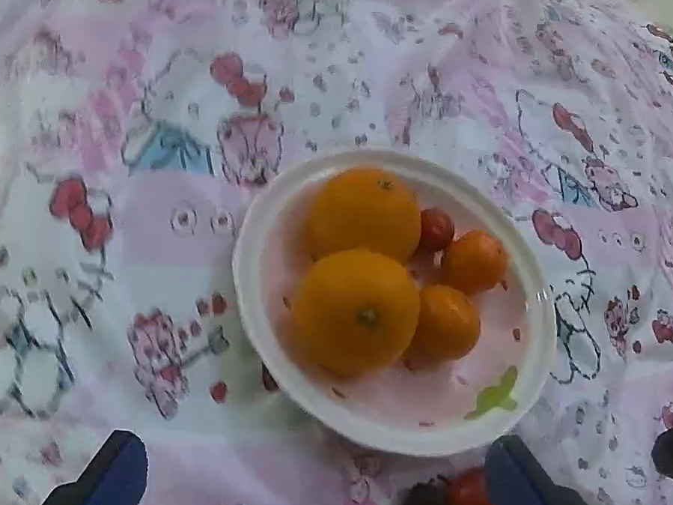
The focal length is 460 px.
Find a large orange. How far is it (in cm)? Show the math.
Position in the image: (363, 209)
Edge pixels: (308, 211), (419, 216)
Size in pixels = √((419 − 308)² + (216 − 211)²) = 111 px
Physical size ≈ 6.2 cm
Depth = focal length × physical size ÷ size in pixels = 460 × 6.2 ÷ 111 = 25.7 cm
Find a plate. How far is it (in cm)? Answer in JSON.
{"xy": [454, 408], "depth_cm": 24.3}
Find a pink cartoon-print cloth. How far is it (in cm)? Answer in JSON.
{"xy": [168, 37], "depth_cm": 31.3}
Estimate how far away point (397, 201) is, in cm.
24.3
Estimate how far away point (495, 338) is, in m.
0.275
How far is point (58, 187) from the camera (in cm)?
22.0
